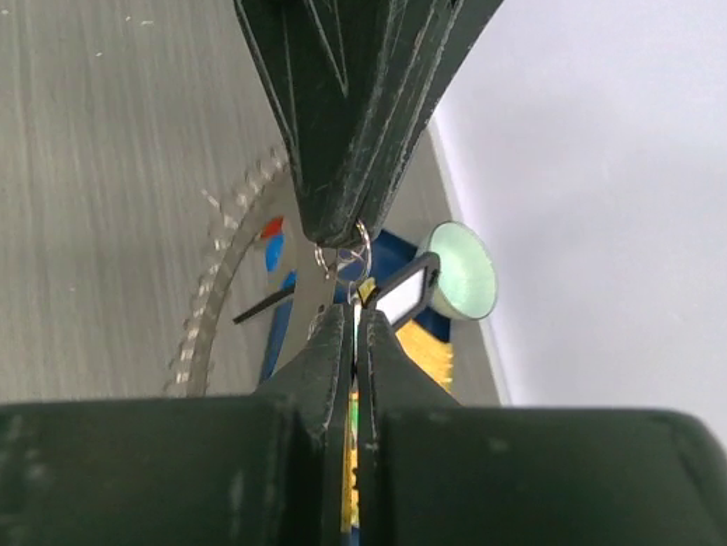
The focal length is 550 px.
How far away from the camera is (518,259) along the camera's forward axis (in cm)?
68.0

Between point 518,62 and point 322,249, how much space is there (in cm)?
60.6

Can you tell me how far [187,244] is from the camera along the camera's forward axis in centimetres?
47.9

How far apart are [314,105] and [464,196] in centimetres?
61.6

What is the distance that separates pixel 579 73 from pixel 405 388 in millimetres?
621

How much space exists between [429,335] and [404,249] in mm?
106

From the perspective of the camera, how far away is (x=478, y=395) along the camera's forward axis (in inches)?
25.38

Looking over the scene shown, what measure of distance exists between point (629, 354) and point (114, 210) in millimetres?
521

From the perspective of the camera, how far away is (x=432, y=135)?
0.743 meters

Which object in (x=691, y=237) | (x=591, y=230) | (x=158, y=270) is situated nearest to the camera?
(x=158, y=270)

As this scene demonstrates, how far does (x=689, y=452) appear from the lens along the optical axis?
1.30 inches

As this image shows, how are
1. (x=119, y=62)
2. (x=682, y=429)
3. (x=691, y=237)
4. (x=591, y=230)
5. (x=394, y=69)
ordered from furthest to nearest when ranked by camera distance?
(x=591, y=230), (x=691, y=237), (x=119, y=62), (x=394, y=69), (x=682, y=429)

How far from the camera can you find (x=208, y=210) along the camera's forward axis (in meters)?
0.502

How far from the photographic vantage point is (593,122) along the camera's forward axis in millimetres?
599

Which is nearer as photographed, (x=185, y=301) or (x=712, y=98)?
(x=185, y=301)

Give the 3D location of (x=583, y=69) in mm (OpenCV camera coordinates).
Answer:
(248, -230, 605)

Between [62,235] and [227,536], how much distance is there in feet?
1.479

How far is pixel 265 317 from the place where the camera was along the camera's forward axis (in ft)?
1.657

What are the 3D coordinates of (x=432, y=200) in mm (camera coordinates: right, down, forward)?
(88, -92, 699)

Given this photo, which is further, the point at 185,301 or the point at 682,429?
the point at 185,301

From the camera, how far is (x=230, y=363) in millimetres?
471

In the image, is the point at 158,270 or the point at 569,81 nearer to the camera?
the point at 158,270

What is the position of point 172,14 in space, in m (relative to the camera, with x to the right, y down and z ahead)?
(-0.192, -0.260, 0.542)
